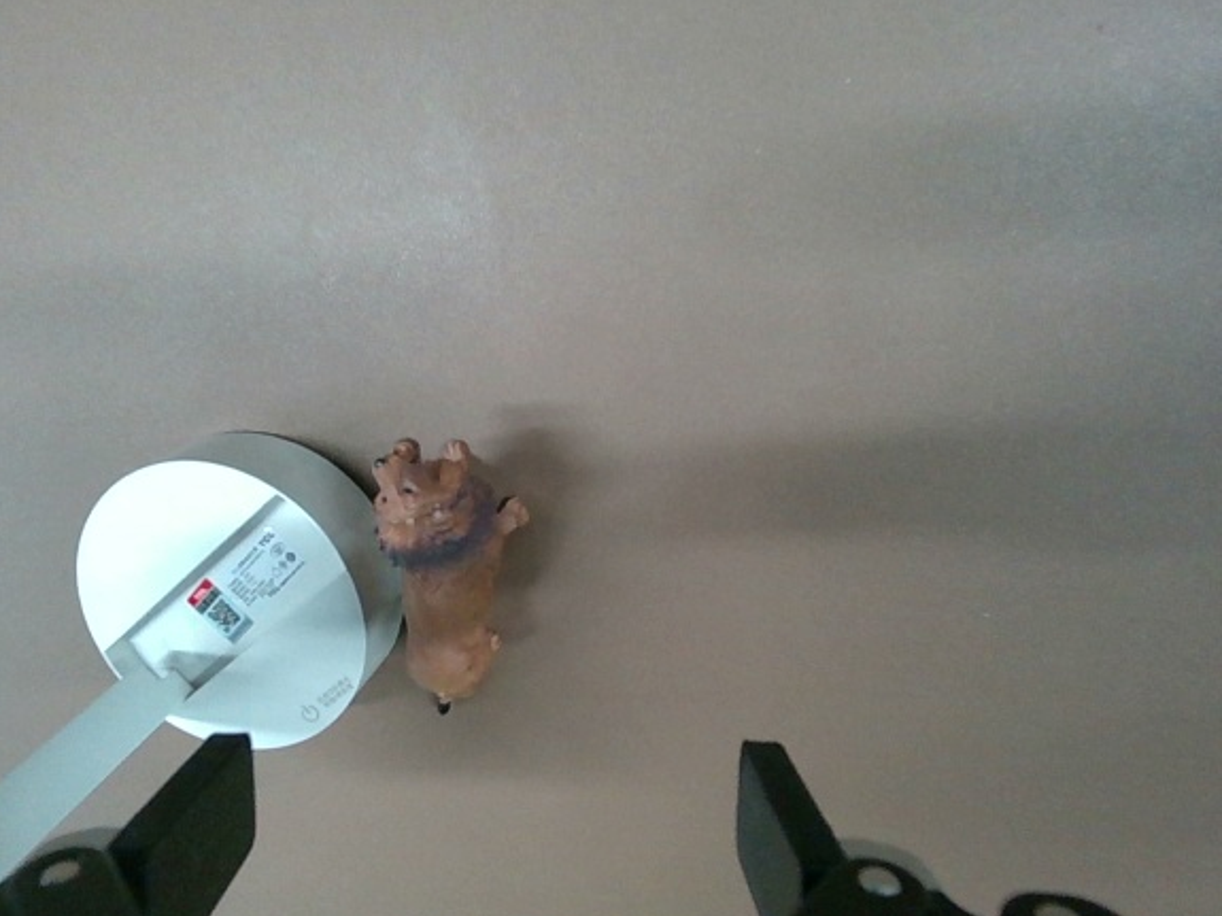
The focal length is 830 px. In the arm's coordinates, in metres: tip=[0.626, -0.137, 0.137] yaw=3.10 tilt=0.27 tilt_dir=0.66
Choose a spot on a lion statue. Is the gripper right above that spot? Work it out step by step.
Lion statue: at (443, 570)
Where the gripper would land: (599, 547)
Offset right in the image: about -0.036 m
Offset up in the image: about 0.016 m, ignoring height (the point only appears below the landing spot because of the viewpoint)
Image right, in the arm's axes = (cos(yaw), sin(yaw)) = (cos(3.10), sin(3.10)) = (-0.999, 0.042)
Image up, in the arm's axes = (-sin(yaw), cos(yaw)) = (-0.042, -0.999)
Move = offset right * image right + offset up * image up = -0.036 * (-0.999, 0.042) + 0.016 * (-0.042, -0.999) = (0.035, -0.017) m
Goal = tip + move = (0.626, -0.137) + (0.035, -0.017) = (0.661, -0.154) m
Length of the move = sqrt(0.035^2 + (-0.017)^2) = 0.039 m
Lined up (within 0.02 m)? 0.039 >= 0.02, so no
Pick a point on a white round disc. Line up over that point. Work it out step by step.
White round disc: at (234, 585)
Where the gripper would land: (599, 547)
Offset right in the image: about -0.134 m
Offset up in the image: about -0.013 m
Image right, in the arm's axes = (cos(yaw), sin(yaw)) = (cos(3.10), sin(3.10)) = (-0.999, 0.042)
Image up, in the arm's axes = (-sin(yaw), cos(yaw)) = (-0.042, -0.999)
Move = offset right * image right + offset up * image up = -0.134 * (-0.999, 0.042) + (-0.013) * (-0.042, -0.999) = (0.134, 0.007) m
Goal = tip + move = (0.626, -0.137) + (0.134, 0.007) = (0.760, -0.130) m
Length of the move = sqrt(0.134^2 + 0.007^2) = 0.134 m
Lined up before moving (within 0.02 m)? 0.134 >= 0.02, so no
